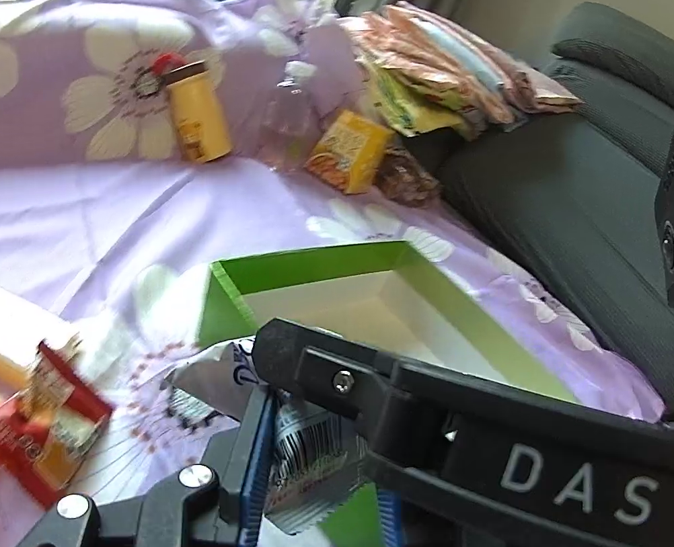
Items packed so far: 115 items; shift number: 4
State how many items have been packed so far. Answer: 115 items
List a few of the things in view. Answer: Open box, bottles, snack packets, folded fabric, gripper
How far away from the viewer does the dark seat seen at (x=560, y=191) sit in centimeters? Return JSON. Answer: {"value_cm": 68.1}
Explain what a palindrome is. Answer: A palindrome is a word or phrase that reads the same forwards and backwards.
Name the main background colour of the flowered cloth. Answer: Light purple
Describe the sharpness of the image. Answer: The image is a little soft, though the large letters on the gripper are readable.
